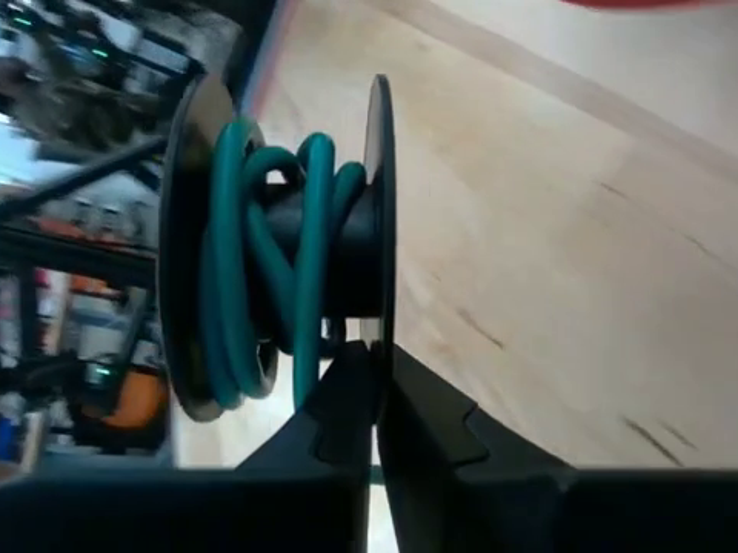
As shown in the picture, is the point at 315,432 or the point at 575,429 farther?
the point at 575,429

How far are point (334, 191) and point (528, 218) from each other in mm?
112

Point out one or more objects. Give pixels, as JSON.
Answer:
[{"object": "cord", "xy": [277, 245]}]

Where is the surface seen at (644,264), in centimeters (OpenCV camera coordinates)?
(7.9, -0.3, 14.9)

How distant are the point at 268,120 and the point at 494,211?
0.338 meters

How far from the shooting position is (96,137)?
7.147 ft

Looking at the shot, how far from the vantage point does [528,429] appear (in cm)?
16.9

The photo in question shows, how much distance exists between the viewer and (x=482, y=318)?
197 mm

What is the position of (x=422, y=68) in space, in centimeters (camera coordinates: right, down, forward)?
(2.8, -11.4, 27.3)

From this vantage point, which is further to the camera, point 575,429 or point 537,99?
point 537,99

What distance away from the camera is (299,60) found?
0.445 metres

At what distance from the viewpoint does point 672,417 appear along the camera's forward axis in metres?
0.134

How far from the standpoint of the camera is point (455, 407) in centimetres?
7.3

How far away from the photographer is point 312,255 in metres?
0.092

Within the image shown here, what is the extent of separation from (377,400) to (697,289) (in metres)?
0.100

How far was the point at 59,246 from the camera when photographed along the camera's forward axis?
1.873ft

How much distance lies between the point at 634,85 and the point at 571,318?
7.8cm

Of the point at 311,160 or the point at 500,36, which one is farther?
the point at 500,36
